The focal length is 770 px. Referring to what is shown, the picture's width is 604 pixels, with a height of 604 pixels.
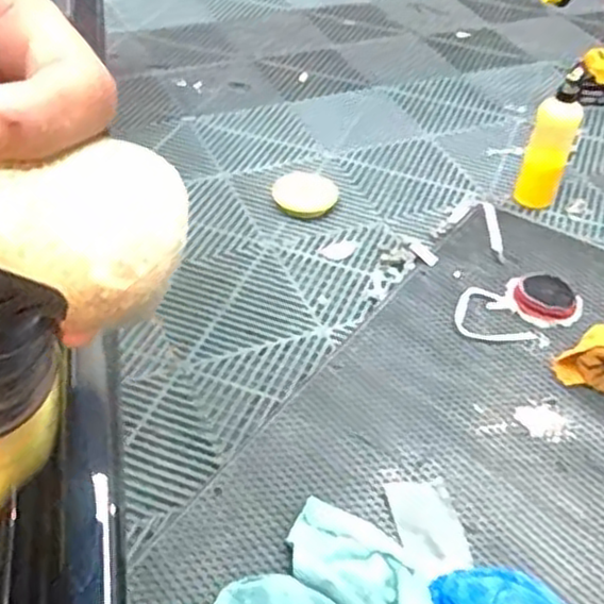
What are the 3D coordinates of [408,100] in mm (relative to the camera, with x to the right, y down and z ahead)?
(213, -400, 1571)

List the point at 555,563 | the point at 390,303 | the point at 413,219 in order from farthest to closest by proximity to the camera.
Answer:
the point at 413,219, the point at 390,303, the point at 555,563

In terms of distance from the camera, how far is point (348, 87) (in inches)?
63.08

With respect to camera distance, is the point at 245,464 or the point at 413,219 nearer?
the point at 245,464

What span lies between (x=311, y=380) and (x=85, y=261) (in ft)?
2.563

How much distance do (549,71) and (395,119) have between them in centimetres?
38.4

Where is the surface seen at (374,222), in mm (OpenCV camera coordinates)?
(114, -124, 1226)

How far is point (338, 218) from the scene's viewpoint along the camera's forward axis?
1.222 meters

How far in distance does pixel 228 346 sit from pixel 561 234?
57.7 centimetres

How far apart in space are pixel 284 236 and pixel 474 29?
96.6 cm

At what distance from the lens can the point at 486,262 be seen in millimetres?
1155

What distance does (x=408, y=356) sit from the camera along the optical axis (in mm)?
1003

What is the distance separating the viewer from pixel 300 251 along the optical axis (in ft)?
3.800

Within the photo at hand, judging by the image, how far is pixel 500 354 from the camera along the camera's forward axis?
3.312 ft

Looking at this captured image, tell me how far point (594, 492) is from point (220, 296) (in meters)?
0.549

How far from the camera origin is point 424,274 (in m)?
1.123

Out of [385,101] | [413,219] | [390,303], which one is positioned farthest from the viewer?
[385,101]

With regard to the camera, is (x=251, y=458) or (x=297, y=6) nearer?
(x=251, y=458)

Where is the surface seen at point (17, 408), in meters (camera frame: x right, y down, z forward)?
(-0.096, 0.036, 0.256)

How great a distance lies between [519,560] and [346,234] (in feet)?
1.902

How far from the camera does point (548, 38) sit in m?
1.763

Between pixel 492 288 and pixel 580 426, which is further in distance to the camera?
pixel 492 288

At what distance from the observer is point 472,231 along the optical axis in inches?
48.02
